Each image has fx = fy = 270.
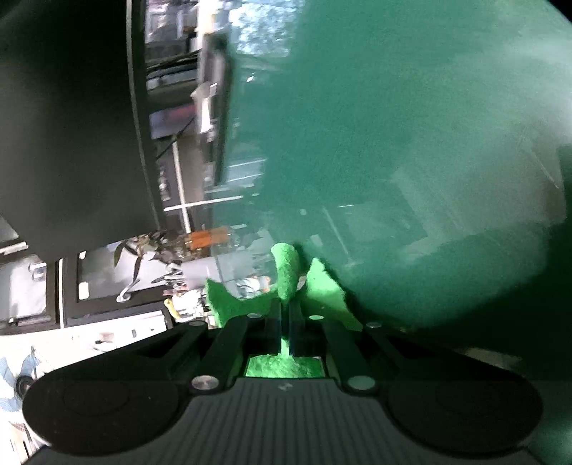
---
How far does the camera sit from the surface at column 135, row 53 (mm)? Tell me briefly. Looks like 214 mm.
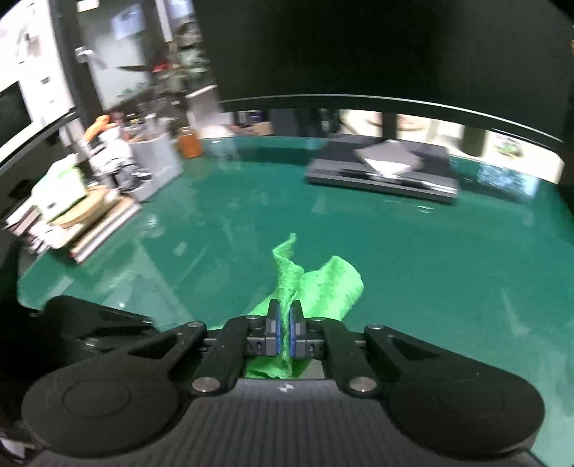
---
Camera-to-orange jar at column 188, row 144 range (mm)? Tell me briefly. Looks like 521 mm.
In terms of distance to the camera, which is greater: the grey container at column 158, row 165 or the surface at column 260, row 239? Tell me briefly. the grey container at column 158, row 165
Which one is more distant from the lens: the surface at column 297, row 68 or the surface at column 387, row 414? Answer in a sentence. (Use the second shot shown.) The surface at column 297, row 68 is the farther one.
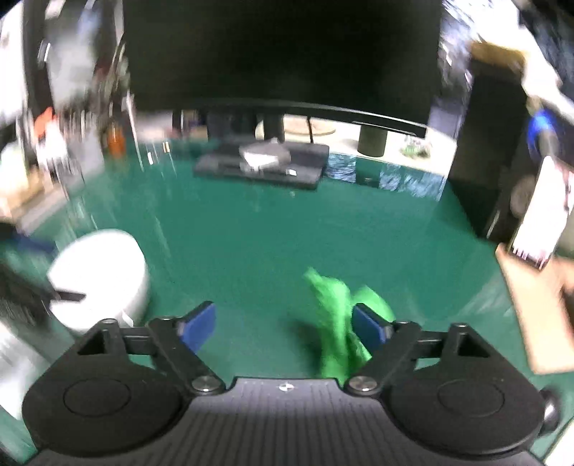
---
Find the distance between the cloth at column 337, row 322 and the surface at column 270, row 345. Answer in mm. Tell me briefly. 91 mm
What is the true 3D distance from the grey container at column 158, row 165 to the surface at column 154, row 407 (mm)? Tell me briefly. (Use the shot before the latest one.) Around 488 mm, point to point.
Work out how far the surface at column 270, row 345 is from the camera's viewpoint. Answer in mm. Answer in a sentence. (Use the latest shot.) It's about 221 mm away.
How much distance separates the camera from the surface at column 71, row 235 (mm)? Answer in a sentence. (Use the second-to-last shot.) That's 306 mm.
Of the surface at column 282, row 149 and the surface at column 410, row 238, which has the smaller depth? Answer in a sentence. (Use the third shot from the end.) The closer one is the surface at column 410, row 238.
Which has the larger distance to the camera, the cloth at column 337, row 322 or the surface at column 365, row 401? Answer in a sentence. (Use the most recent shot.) The cloth at column 337, row 322 is more distant.
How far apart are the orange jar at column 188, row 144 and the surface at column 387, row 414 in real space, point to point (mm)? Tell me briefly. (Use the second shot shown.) Roughly 588 mm.
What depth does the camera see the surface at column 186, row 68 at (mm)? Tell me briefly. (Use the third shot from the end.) 2138 mm.
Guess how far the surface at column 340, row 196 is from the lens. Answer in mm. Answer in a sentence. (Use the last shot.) I'd estimate 405 mm.
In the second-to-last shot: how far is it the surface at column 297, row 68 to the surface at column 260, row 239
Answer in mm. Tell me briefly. About 238 mm apart.
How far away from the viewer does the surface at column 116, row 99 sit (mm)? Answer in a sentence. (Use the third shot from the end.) Its depth is about 261 mm.
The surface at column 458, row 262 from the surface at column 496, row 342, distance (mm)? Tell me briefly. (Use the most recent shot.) Somewhere around 124 mm.
